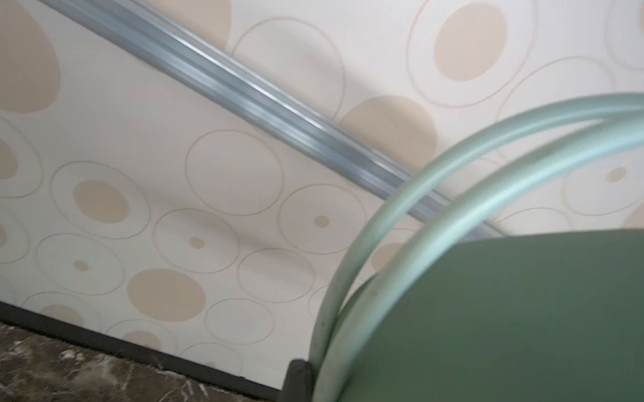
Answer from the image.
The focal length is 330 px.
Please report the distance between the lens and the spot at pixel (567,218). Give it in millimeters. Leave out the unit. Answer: 386
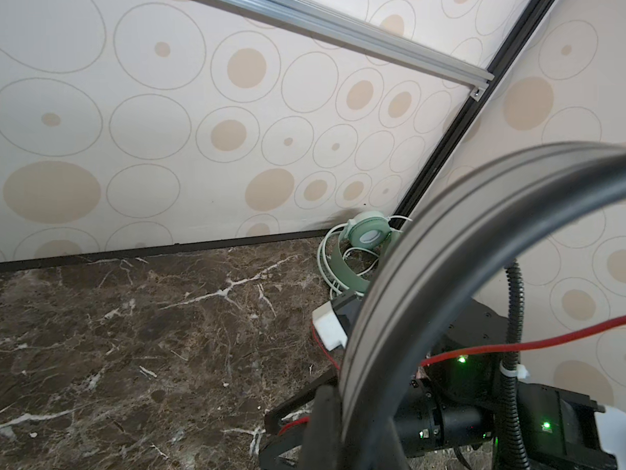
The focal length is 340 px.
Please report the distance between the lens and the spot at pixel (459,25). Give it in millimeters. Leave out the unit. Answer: 597
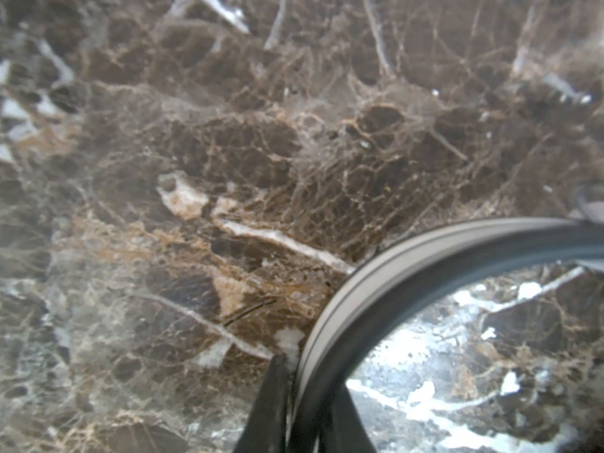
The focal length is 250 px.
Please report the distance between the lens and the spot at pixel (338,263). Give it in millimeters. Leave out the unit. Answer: 95
